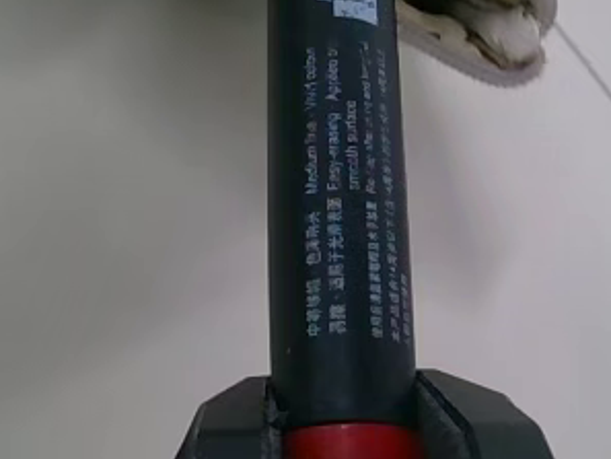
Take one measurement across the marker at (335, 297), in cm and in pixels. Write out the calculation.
Real size ≈ 1.6 cm
Endpoints: (269, 301), (409, 293)
Apparent size = √((409 - 269)² + (301 - 293)²) = 140 px
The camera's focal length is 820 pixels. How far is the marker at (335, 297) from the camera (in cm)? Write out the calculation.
Depth = focal length · real size / apparent size = 820 · 1.6 / 140 = 9.4 cm
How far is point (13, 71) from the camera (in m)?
0.18
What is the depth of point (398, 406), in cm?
8.8
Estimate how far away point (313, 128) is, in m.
0.10
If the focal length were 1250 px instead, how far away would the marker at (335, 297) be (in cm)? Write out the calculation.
Depth = focal length · real size / apparent size = 1250 · 1.6 / 140 = 14.3 cm
